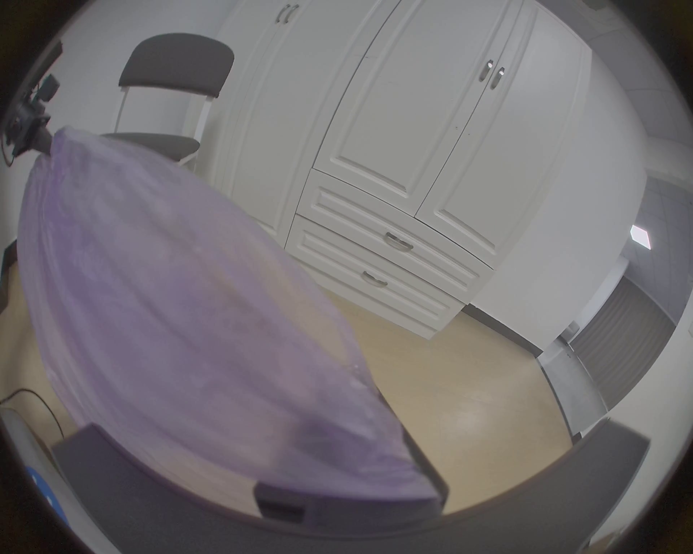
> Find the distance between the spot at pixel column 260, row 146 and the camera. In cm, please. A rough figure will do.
59 cm
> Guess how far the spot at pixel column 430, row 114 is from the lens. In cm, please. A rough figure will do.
44 cm
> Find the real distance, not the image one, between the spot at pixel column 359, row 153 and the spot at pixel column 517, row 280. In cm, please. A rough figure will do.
142 cm
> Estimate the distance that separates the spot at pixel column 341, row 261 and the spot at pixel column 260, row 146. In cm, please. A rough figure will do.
57 cm
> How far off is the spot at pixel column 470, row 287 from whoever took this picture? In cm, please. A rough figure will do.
66 cm
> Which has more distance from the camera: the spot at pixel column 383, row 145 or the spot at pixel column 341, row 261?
The spot at pixel column 341, row 261
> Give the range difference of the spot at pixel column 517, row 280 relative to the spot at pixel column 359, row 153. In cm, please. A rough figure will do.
55 cm
